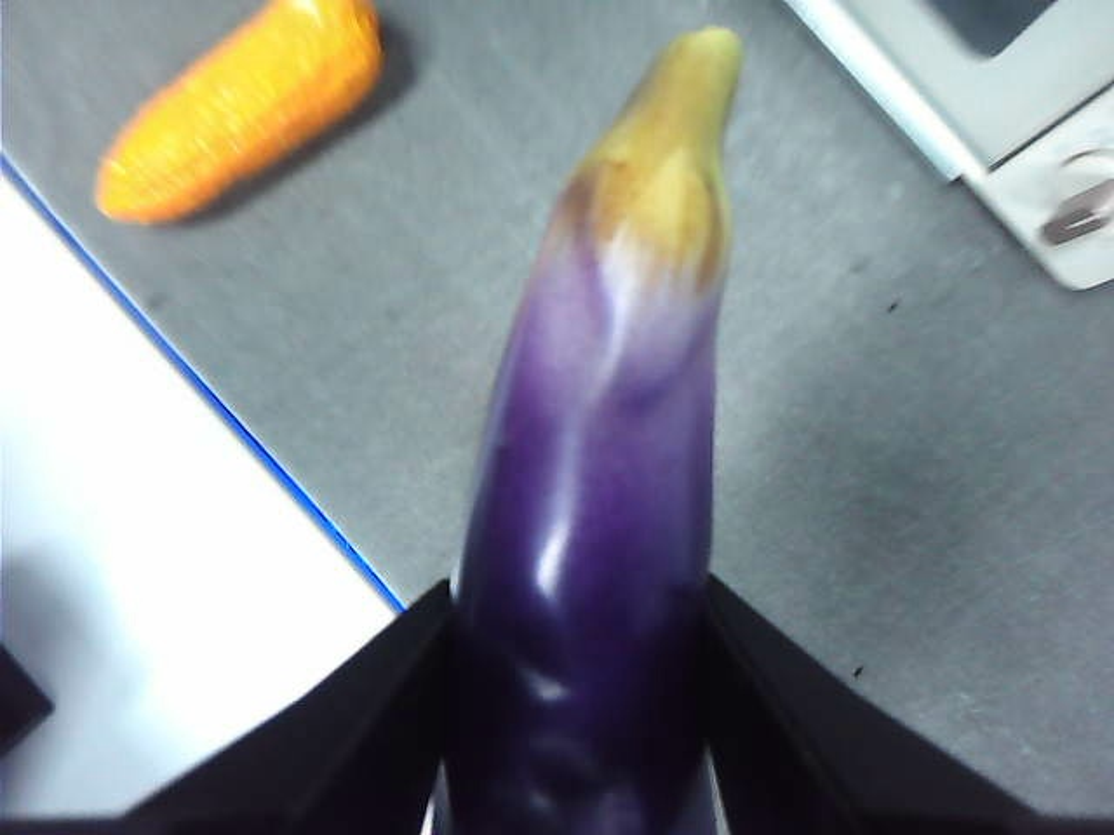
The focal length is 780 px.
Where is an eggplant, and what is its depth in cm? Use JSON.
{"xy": [601, 524], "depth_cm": 8.5}
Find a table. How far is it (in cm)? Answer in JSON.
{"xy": [836, 437], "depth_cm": 35.7}
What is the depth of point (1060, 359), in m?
0.37
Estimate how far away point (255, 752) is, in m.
0.07
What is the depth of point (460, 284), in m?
0.36
